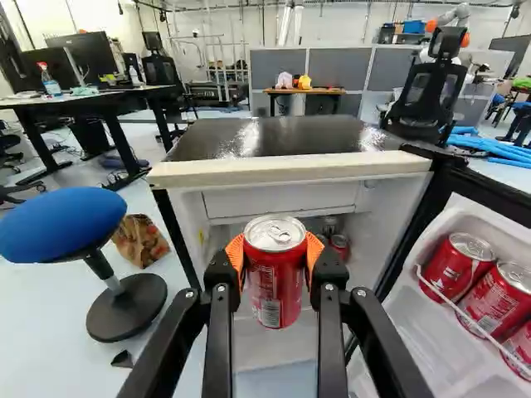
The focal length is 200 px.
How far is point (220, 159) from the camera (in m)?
0.31
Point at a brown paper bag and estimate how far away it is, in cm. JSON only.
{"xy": [138, 240], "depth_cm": 103.8}
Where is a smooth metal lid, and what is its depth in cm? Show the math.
Position in the image: (271, 232)
Opposite edges: (244, 233), (305, 233)
Apparent size = 305 - 244 = 61 px
Actual size ≈ 5.7 cm
Depth = focal length · actual size / apparent size = 200 · 5.7 / 61 = 18.7 cm
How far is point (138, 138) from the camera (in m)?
3.25
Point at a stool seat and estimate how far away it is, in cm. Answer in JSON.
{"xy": [61, 221], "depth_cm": 51.7}
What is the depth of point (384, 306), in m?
0.38
